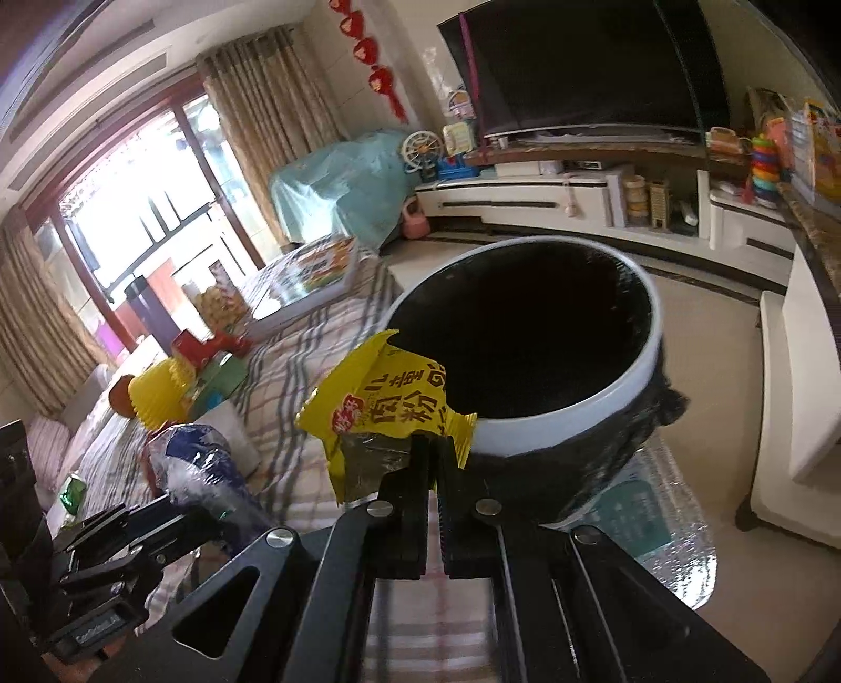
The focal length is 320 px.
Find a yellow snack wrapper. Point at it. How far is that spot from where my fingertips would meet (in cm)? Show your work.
Where the fingertips would meet: pixel (430, 450), depth ≈ 12.9 cm
Yellow snack wrapper: pixel (389, 392), depth ≈ 11.7 cm
Forward = object depth - fingertip depth = 11.7 - 12.9 = -1.2 cm
Right of the fingertips ≈ -1.5 cm
Down from the fingertips ≈ -2.5 cm
Straight-line distance = √(forward² + right² + down²) = √((-1.2)² + (-1.5)² + (-2.5)²) = 3.2 cm
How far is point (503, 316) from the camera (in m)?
0.305
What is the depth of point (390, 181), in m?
1.685
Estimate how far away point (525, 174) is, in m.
1.212
